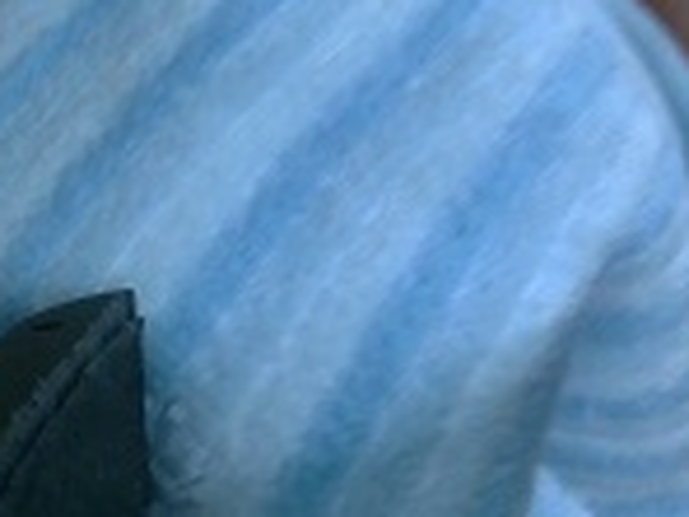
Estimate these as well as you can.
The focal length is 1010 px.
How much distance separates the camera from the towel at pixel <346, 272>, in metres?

roughly 0.125 m

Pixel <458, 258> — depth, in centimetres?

roughly 12.8 cm

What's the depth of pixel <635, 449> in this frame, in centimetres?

roughly 16.3 cm

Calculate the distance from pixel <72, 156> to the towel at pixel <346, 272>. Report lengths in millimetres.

roughly 38 mm

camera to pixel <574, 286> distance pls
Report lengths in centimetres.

roughly 13.1 cm

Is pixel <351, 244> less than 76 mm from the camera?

nope

